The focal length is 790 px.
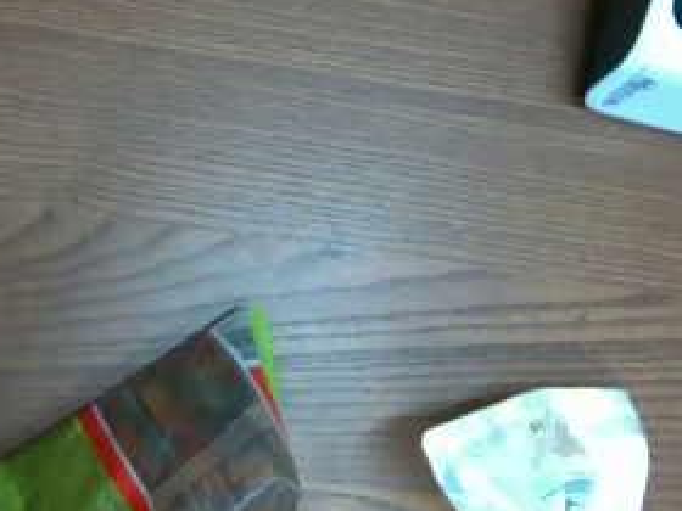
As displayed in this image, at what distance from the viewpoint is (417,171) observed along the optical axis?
430mm

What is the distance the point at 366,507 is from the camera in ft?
1.320

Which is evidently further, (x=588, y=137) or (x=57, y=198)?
(x=588, y=137)

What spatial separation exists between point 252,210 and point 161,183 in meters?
0.048

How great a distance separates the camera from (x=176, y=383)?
358 mm

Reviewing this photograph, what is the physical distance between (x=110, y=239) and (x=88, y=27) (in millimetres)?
109

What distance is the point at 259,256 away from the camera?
0.402 m

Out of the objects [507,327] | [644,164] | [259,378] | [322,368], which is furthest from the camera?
[644,164]

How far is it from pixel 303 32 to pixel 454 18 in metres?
0.085

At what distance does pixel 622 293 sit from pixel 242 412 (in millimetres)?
233

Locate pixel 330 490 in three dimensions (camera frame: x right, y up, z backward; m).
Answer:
(-0.006, -0.119, -0.398)

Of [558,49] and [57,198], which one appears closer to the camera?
[57,198]

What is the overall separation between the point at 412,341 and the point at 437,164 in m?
0.095

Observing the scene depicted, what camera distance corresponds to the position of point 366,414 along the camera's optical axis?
40.8cm

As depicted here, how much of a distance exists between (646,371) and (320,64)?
0.243m

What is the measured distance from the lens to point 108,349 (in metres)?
0.377

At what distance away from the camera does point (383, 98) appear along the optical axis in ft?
1.410

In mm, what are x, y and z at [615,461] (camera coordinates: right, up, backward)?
(136, -104, -411)

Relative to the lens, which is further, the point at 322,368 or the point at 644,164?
the point at 644,164

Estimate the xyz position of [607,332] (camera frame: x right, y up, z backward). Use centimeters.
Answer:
(14.2, -4.2, -44.9)

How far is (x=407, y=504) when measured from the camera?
40.8cm

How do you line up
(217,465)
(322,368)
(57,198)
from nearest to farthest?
(217,465)
(57,198)
(322,368)

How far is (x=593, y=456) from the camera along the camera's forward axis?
405 mm
